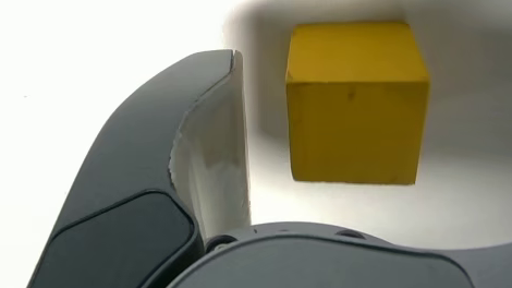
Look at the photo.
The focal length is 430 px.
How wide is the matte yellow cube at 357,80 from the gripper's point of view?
roughly 4.0 cm
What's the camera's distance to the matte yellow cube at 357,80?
12.3 cm or so.
